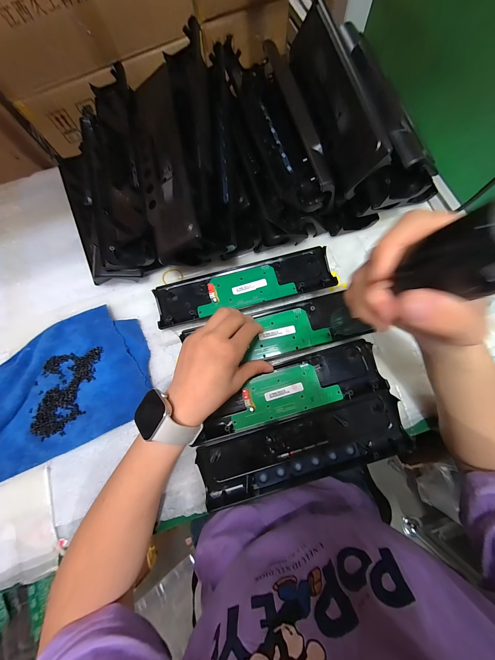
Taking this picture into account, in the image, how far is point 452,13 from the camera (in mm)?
760

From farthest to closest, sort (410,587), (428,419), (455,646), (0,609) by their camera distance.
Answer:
1. (0,609)
2. (428,419)
3. (410,587)
4. (455,646)

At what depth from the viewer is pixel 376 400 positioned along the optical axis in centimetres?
29.7

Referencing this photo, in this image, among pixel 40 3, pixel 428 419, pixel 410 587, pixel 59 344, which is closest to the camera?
pixel 410 587

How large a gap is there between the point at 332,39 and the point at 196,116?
0.631ft

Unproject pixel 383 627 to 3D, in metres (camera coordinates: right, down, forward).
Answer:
(0.097, 0.212, 0.170)

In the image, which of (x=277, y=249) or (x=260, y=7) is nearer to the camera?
(x=277, y=249)

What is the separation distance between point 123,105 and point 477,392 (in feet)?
1.750

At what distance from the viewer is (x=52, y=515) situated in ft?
0.936

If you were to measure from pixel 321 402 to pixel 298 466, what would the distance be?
8.1 centimetres

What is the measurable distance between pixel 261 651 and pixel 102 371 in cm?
31.5

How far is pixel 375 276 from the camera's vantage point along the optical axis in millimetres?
143

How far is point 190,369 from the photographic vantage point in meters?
0.244

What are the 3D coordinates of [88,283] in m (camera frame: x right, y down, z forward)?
(-0.238, -0.069, 0.356)

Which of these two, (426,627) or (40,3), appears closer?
(426,627)

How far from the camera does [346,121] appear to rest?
283mm

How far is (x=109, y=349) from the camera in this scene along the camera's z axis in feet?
1.075

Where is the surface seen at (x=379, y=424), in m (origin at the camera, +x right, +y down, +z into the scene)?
(0.162, 0.116, 0.294)

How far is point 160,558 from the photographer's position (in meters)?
0.817

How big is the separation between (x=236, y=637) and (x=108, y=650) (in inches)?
4.22

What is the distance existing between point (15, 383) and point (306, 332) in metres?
0.393

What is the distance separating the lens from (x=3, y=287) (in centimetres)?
36.5
